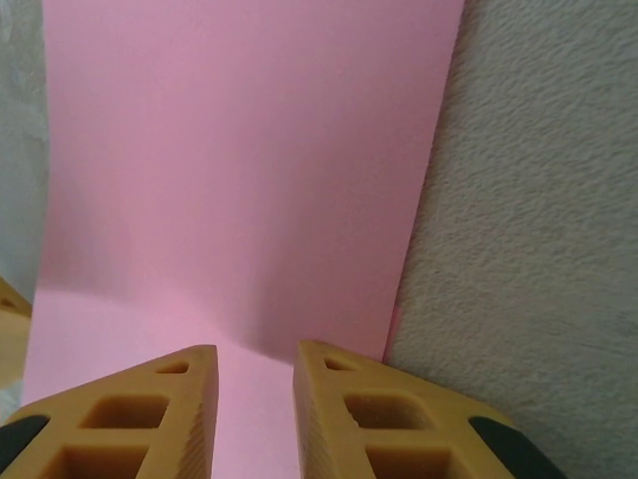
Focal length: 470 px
Prompt: Vertically, in the gripper's view, how far is the paper at x=237, y=115 from the jaws' center line (cm)? Answer in a sentence.
Response: The up/down offset of the paper at x=237, y=115 from the tool axis, in the gripper frame, is 4.7 cm up.

Prompt: Along the approach vector, what's the offset from the TCP to the paper at x=237, y=115 (cm)? Answer in a sentence.
Response: Depth-wise, along the approach, the paper at x=237, y=115 lies in front of the fingers by 1.4 cm.

Prompt: Could you tell me how far to the left or right the paper at x=237, y=115 is from the fingers (cm)? Answer in a sentence.
Response: I need to move sideways to line up with the paper at x=237, y=115, and the move is 0.4 cm to the left.

